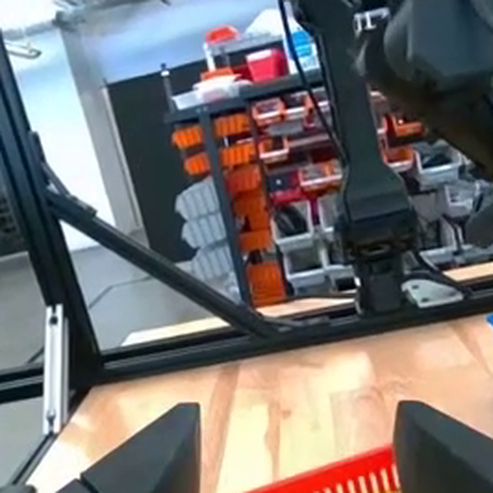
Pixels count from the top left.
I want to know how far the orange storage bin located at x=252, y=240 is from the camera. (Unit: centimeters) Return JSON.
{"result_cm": 274.8}

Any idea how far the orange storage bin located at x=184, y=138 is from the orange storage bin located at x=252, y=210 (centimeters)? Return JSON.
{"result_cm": 43.4}

